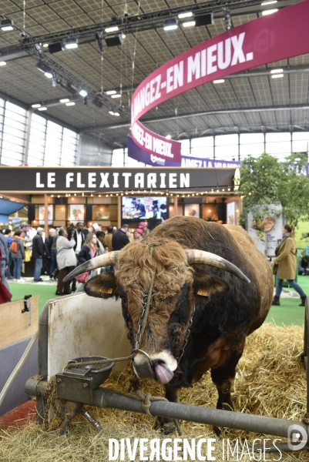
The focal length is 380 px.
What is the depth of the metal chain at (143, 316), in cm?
190.7
